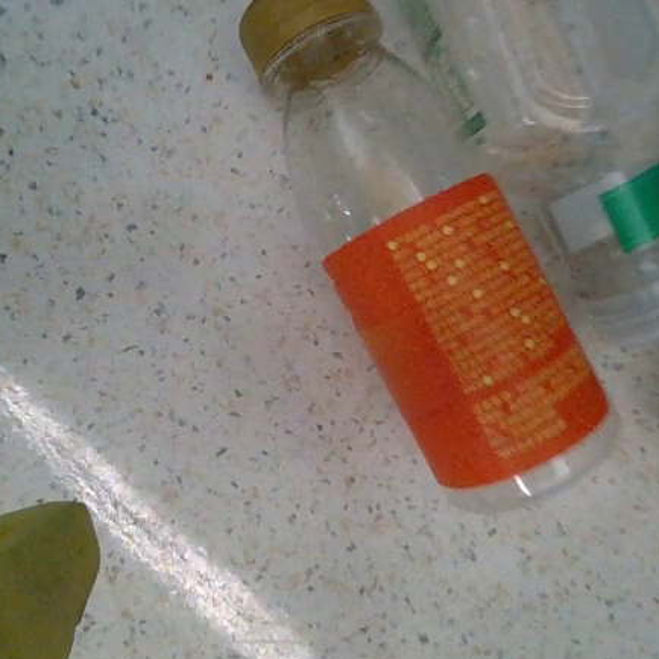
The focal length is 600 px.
Measured in the wrist cam image, the gold cap at <301, 8>'s vertical distance from the end effector's aim line is 75 mm up.
The remaining forward travel before the fingers are even with the orange bottle at <477, 334> is 66 mm.
For the fingers to line up with the gold cap at <301, 8>, the hand should shift 23 mm left.
